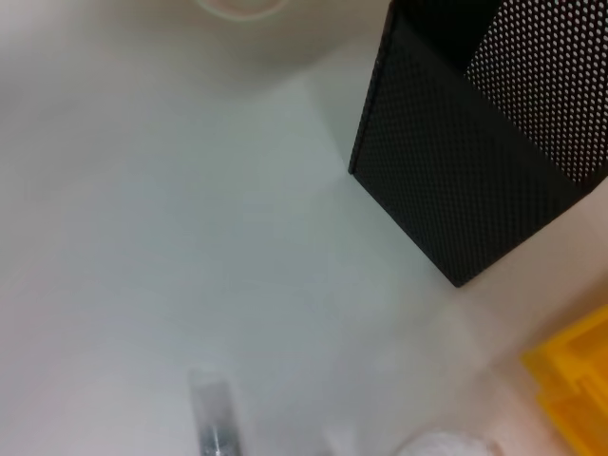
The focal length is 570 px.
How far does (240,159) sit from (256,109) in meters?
0.027

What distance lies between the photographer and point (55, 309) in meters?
0.233

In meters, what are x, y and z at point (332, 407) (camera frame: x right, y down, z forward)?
(0.009, 0.070, 0.226)

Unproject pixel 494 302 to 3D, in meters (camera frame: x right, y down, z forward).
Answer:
(0.077, 0.031, 0.243)

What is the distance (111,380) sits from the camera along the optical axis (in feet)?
0.740

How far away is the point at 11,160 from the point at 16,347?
0.276 ft

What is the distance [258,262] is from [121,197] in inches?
2.65

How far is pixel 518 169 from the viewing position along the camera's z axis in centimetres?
15.6

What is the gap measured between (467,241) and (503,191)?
0.043m

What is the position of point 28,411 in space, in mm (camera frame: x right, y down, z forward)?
(-107, 69, 220)

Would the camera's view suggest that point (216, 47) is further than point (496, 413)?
Yes

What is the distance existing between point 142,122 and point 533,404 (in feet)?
0.681

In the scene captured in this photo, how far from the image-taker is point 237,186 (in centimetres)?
25.6

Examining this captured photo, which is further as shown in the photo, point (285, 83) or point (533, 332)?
point (285, 83)

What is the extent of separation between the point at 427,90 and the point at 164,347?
0.465ft

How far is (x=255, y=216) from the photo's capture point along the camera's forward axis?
0.251 meters

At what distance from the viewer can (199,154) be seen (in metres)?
0.262

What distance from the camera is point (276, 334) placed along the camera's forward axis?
0.234 meters

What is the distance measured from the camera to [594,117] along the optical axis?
0.217 metres

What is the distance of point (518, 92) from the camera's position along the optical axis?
0.242 meters

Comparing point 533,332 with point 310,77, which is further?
point 310,77
